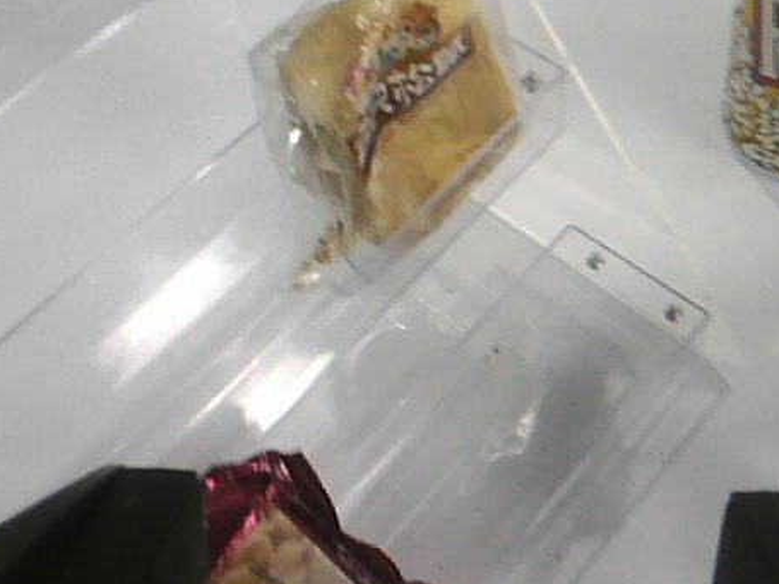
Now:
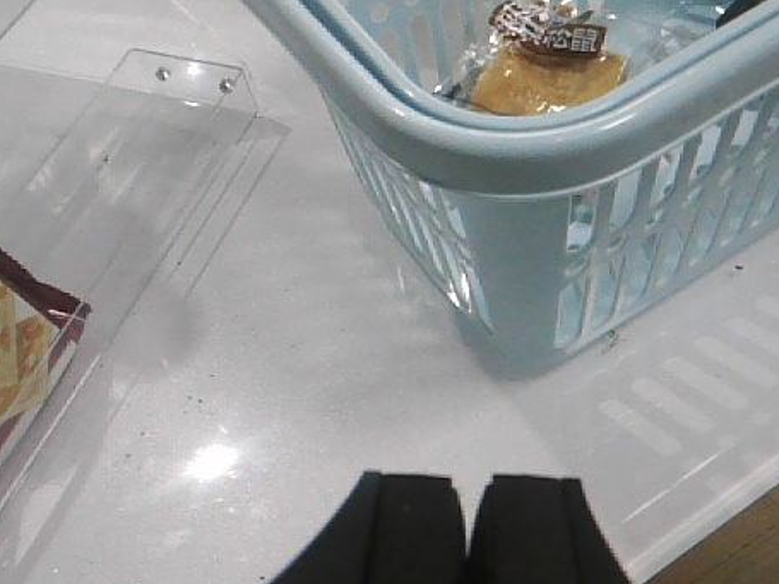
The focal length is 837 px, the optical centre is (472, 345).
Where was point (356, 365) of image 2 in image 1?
out of view
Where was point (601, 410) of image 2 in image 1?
out of view
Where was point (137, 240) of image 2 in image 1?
[511, 489]
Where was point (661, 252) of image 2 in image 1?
out of view
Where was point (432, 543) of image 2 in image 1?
on the gripper
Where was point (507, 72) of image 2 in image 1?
out of view
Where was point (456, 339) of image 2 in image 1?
out of view
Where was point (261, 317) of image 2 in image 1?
out of view
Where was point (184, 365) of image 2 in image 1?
out of view
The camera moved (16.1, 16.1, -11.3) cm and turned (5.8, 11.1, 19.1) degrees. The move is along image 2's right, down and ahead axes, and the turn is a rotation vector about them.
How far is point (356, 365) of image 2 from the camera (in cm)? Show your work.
Match in image 1: out of view, so can't triangulate
Estimated depth ≈ 41.7 cm
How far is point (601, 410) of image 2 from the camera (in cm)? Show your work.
Match in image 1: out of view, so can't triangulate
Estimated depth ≈ 39.3 cm
